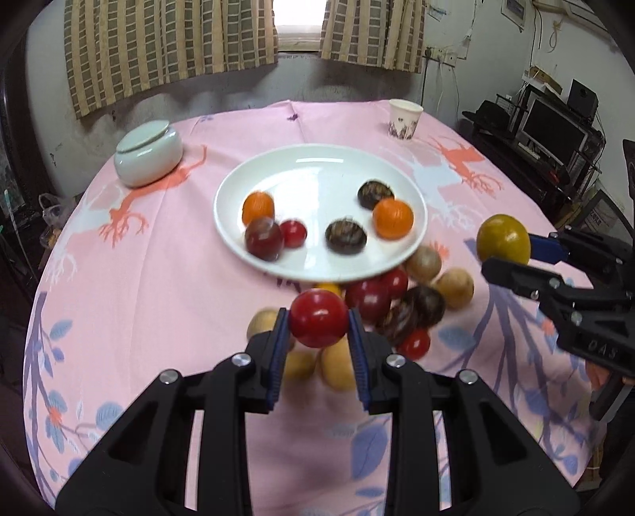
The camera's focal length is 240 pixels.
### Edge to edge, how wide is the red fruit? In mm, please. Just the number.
27

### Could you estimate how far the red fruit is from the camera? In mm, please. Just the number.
105

